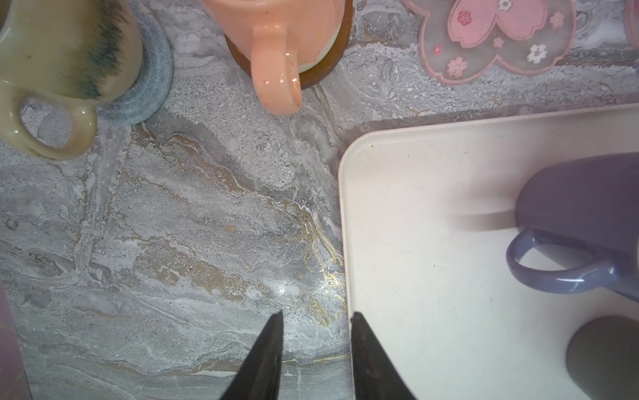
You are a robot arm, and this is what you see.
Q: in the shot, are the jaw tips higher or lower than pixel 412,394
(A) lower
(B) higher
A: B
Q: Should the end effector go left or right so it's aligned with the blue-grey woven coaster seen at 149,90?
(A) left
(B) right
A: A
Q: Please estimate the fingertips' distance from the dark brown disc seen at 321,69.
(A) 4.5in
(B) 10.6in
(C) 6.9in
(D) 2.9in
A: C
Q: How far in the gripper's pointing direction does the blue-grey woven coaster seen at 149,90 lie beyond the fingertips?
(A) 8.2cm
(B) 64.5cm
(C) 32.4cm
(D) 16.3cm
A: D
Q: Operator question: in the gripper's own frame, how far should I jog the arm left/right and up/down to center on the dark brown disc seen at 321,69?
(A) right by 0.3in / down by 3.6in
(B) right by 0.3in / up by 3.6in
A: B
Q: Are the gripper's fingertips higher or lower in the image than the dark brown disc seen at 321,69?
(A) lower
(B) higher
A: A
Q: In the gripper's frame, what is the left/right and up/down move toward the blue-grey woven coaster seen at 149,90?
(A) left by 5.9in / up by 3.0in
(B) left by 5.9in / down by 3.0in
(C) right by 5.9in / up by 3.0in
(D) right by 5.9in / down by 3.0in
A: A
